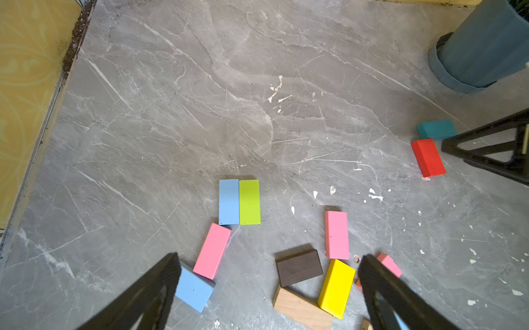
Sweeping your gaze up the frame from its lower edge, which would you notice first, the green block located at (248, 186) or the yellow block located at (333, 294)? The yellow block
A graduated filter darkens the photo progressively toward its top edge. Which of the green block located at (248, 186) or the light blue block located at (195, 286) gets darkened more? The green block
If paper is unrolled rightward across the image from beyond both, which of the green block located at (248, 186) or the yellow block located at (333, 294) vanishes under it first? The green block
